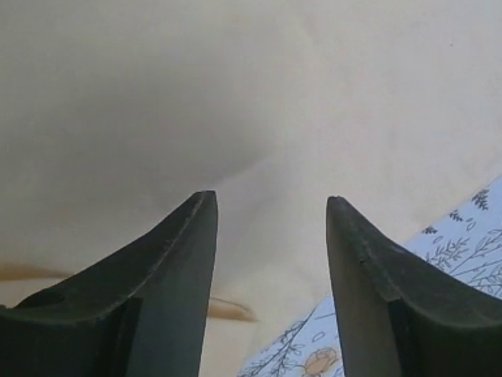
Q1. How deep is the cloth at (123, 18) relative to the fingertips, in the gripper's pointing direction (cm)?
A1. 3.2 centimeters

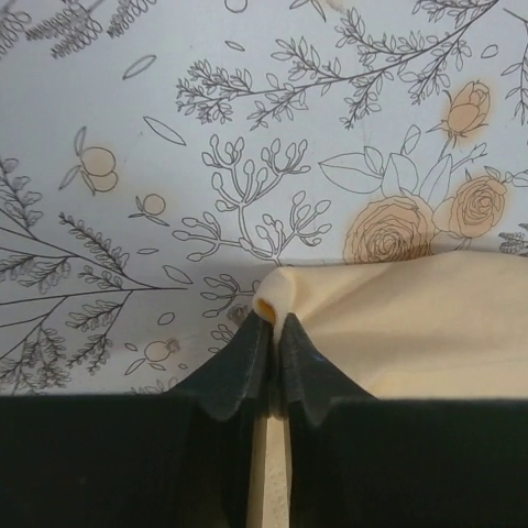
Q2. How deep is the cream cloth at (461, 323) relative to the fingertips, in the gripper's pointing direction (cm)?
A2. 1.9 centimeters

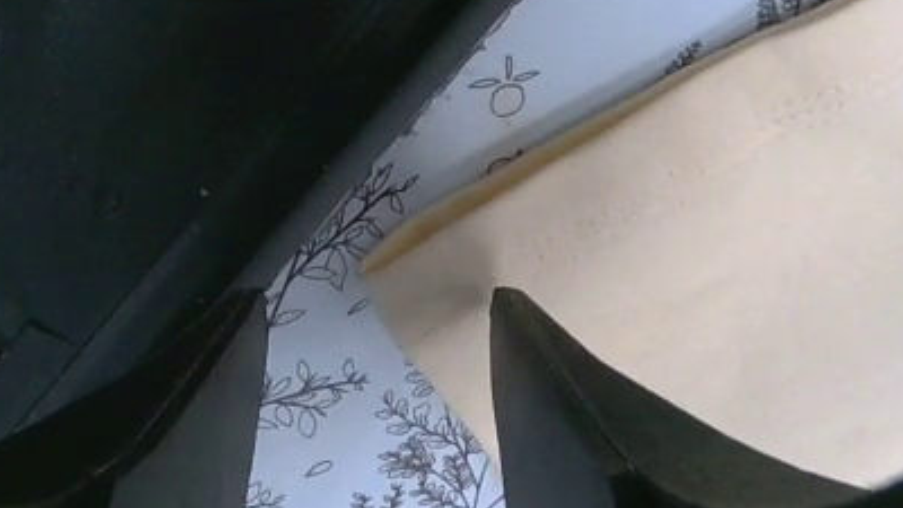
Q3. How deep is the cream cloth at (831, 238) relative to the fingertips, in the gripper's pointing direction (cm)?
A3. 2.1 centimeters

